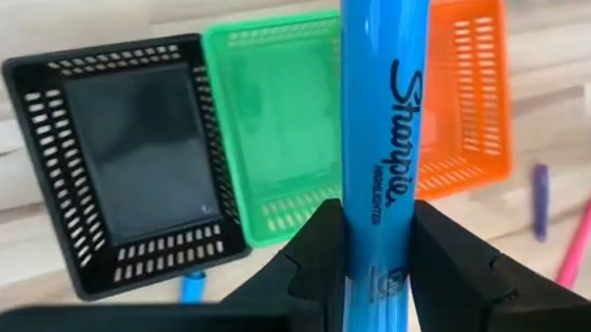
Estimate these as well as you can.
Input: camera to pixel (x=420, y=251) distance pls
[inches] Leave out the unit.
Output: 3.3
Input: How far off is pixel (x=5, y=249) from whoever took this picture? [inches] Leave out the unit.
Output: 12.7
Input: Give me the depth of pixel (x=42, y=12). [inches] Leave out the unit.
Output: 11.5
Input: Estimate how far from the lens pixel (x=551, y=169) is. [inches] Leave out the unit.
Output: 16.6
Input: Which is at a greater distance from the camera, pixel (x=219, y=257) or pixel (x=561, y=46)?
Output: pixel (x=561, y=46)
Input: Any idea how far pixel (x=561, y=46) is from pixel (x=5, y=249)? [inches] Leave out the unit.
Output: 20.1
Input: Distance of pixel (x=518, y=24) from the lens? [inches] Leave out the unit.
Output: 14.8
Input: What distance is there between pixel (x=551, y=169) and pixel (x=42, y=12)? [inches] Leave out the unit.
Output: 18.5
